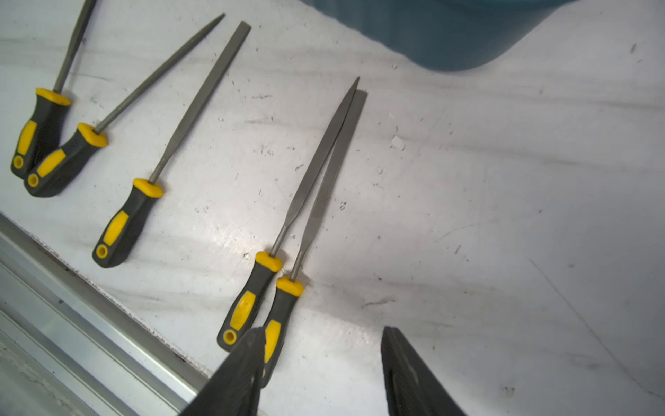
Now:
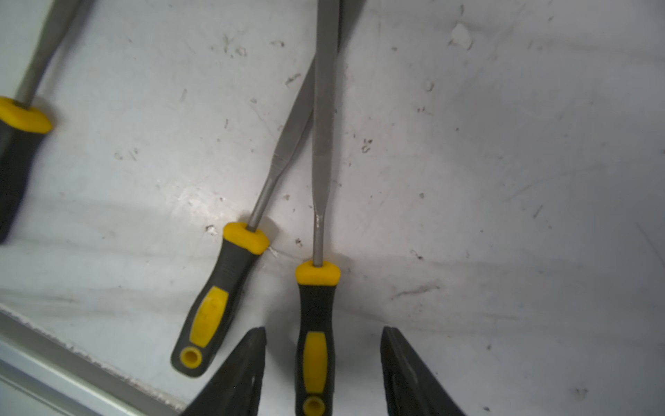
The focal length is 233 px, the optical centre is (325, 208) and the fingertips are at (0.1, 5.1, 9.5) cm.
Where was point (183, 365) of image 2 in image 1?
[225, 342]
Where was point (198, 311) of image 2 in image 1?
[236, 306]
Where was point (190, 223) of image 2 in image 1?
[234, 252]
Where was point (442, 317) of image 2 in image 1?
[397, 322]
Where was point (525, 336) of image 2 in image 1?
[459, 340]
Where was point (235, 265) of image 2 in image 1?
[260, 278]
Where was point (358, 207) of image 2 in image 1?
[338, 244]
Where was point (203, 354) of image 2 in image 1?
[237, 335]
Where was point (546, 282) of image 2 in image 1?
[470, 300]
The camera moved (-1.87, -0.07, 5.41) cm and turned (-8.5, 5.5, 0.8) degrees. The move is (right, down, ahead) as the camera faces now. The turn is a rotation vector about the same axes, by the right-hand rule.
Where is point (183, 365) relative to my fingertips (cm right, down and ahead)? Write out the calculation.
Match in image 1: (225, 342)
Lens distortion: small
With the camera's turn undone = (225, 342) rotated by (8.5, -5.5, -0.8) degrees = (207, 306)
Disparity in y = 306 - 365 = -59 px
Pixels from centre = 306 - 208 = 98 px
Depth = (focal length * move down - pixels from centre * move ahead) / disparity = (233 * (-0.07) - 98 * 5.41) / (-59) = (-16.31 - 530.18) / (-59) = -546.49 / (-59) = 9.3 cm
Right of the camera: about -5.6 cm
Down from the camera: about 5.8 cm
From the fingertips = (right, down, depth) - fingertips = (-5.6, 5.8, 9.3) - (0.1, 5.1, 9.5) = (-5.7, 0.7, -0.2) cm
Between the fingers? no
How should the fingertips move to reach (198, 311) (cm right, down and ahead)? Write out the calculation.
Match in image 1: (236, 306)
Lens distortion: small, but non-square pixels can throw off triangulation
Estimated depth: about 8.5 cm
Right of the camera: about -4.6 cm
Down from the camera: about 3.5 cm
From the fingertips = (right, down, depth) - fingertips = (-4.6, 3.5, 8.5) - (0.1, 5.1, 9.5) = (-4.7, -1.6, -1.0) cm
Between the fingers? maybe
